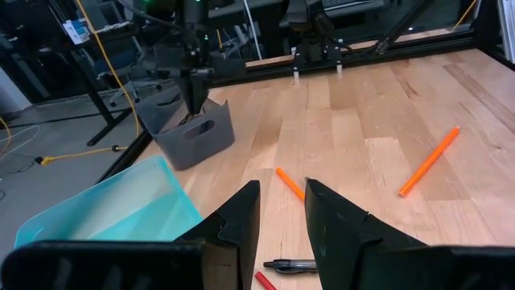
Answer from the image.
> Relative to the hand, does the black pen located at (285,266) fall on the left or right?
right
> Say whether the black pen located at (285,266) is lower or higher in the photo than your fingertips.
lower
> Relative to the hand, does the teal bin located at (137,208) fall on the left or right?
left
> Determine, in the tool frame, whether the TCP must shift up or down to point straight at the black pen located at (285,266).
down
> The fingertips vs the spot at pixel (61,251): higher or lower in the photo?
higher
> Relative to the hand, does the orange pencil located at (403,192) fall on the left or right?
right
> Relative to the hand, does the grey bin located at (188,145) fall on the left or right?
left
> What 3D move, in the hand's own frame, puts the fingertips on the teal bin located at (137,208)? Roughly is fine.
20 cm left / 17 cm down / 25 cm forward
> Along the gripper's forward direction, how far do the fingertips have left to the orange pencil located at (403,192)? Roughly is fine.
about 18 cm
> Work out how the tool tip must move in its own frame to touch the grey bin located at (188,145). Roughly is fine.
13 cm left / 9 cm down / 31 cm forward
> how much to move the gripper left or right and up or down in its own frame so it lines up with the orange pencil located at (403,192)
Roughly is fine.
16 cm right / 10 cm down
